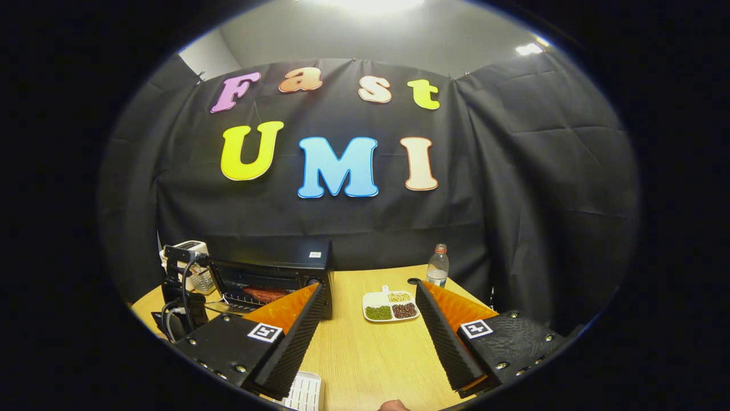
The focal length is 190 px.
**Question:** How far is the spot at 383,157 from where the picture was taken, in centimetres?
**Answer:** Around 73.0 cm

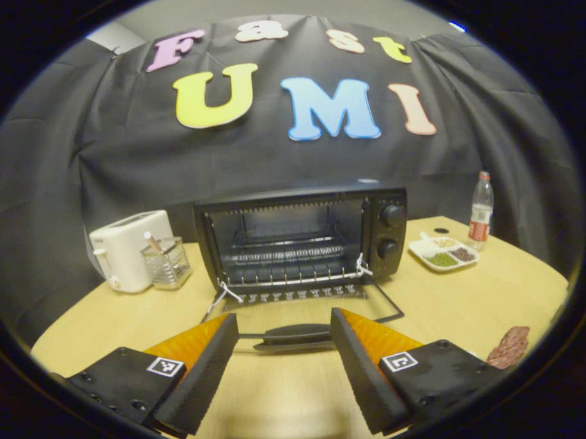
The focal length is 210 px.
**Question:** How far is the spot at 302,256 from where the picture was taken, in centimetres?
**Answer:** Around 43.7 cm

